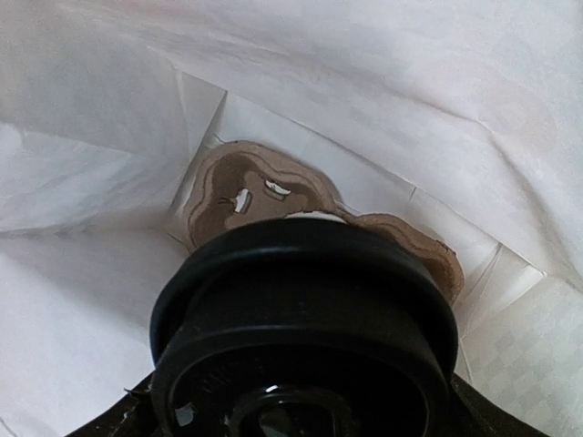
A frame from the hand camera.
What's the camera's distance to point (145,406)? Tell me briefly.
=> It's about 0.061 meters away.
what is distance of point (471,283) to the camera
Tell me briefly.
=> The depth is 0.304 meters.
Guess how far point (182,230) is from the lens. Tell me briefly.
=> 0.276 meters, roughly.
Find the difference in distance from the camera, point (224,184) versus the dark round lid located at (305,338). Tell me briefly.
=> 0.246 meters behind.
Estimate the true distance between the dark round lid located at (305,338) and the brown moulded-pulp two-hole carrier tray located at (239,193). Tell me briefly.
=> 0.259 meters
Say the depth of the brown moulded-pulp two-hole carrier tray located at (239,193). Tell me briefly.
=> Looks like 0.297 meters.
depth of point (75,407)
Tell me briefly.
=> It's about 0.201 meters away.
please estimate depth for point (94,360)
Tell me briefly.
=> Around 0.222 meters.
